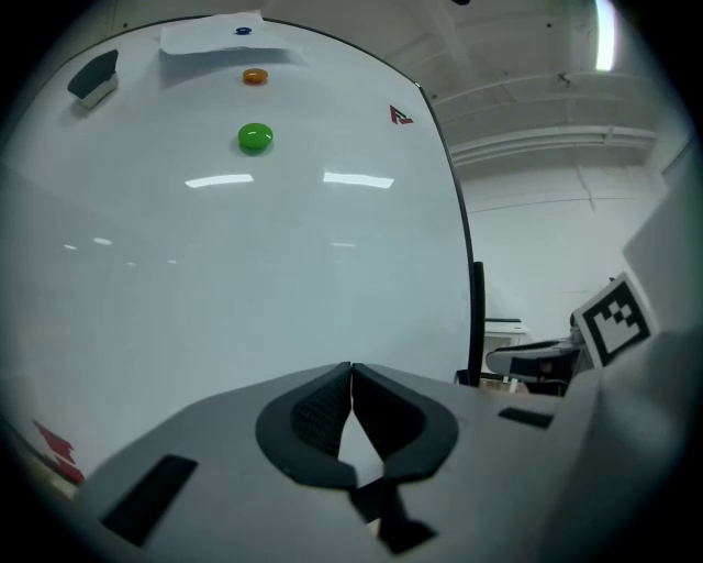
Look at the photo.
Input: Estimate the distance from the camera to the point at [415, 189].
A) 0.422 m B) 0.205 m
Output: B
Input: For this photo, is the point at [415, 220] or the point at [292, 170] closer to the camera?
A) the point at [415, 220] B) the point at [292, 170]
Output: B
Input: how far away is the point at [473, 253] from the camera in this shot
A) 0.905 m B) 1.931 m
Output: B
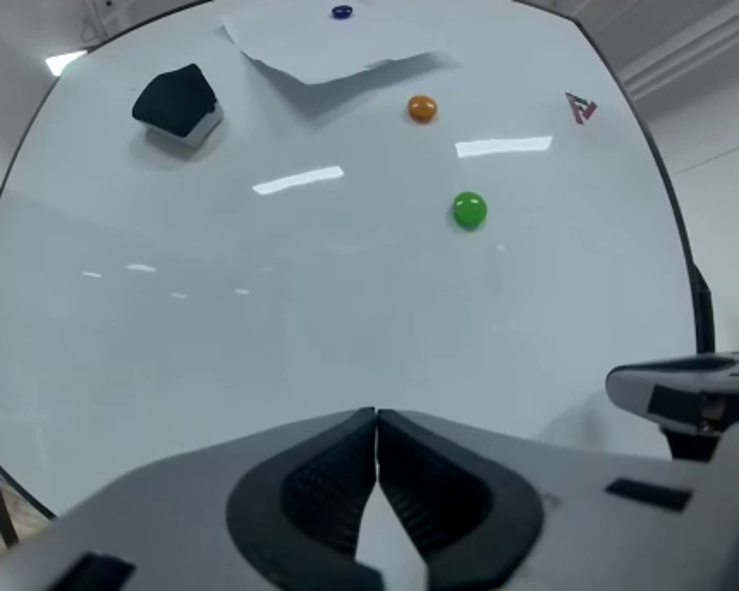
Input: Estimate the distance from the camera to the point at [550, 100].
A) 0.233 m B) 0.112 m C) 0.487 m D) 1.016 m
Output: A
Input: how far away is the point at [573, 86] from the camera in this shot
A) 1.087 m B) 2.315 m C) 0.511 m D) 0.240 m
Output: D
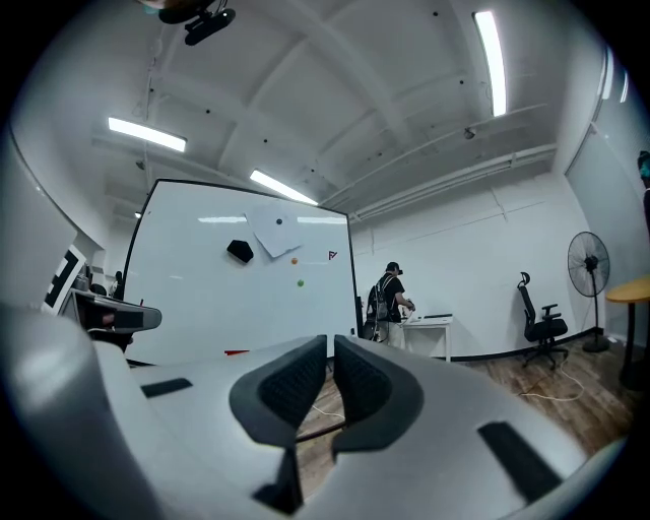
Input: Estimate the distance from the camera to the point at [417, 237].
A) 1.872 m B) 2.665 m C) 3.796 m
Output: B
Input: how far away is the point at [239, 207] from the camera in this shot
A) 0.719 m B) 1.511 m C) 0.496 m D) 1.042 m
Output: A
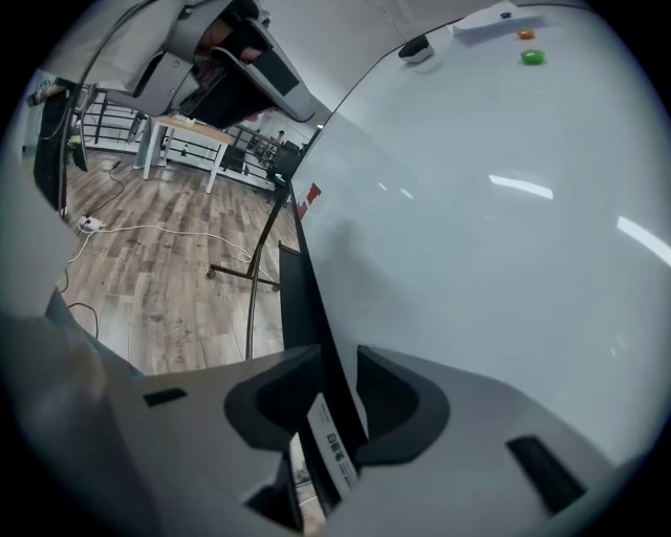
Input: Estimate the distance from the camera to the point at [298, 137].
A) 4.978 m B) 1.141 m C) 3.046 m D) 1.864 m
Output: C
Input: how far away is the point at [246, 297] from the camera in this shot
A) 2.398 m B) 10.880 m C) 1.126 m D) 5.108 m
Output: C
